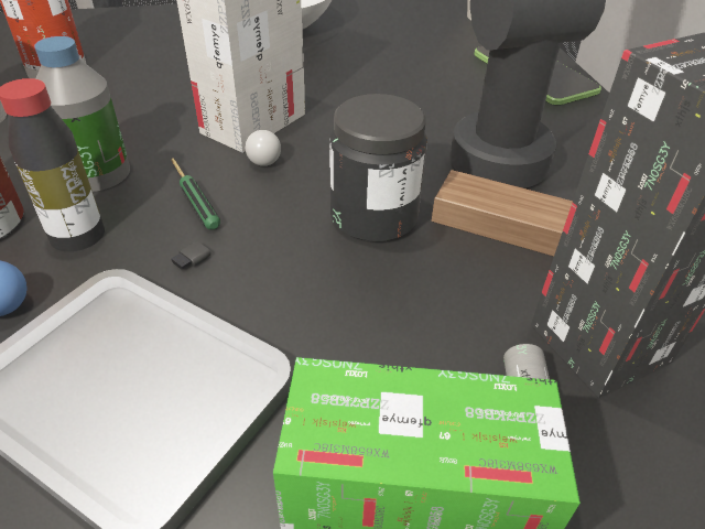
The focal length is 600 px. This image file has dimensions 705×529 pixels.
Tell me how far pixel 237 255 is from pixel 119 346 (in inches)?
4.66

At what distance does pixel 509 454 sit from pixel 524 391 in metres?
0.038

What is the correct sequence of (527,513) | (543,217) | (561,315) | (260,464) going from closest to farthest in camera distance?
1. (527,513)
2. (260,464)
3. (561,315)
4. (543,217)

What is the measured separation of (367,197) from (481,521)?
0.254 meters

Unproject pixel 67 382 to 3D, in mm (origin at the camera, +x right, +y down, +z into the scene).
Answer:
(-184, 76, 384)

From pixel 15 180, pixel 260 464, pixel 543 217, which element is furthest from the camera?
pixel 15 180

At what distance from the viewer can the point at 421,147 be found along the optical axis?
0.453 metres

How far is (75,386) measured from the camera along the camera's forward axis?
1.255 feet

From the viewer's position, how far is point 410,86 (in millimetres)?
704

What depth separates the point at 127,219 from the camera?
511mm

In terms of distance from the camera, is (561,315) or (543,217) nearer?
(561,315)

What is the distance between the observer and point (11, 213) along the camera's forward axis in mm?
487

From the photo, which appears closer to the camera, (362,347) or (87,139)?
(362,347)

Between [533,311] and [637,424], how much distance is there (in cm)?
10.5

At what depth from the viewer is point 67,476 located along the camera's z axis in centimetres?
33.8

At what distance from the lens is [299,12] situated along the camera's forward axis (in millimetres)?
572

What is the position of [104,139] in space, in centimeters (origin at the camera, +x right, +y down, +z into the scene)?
(-21.5, -10.8, 51.7)

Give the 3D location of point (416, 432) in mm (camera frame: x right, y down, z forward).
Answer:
(31, 80, 283)

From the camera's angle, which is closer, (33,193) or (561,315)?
(561,315)

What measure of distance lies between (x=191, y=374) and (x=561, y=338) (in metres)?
0.249

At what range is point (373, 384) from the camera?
30.3 cm

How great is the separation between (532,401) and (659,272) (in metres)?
0.097

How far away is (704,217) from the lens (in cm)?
29.1
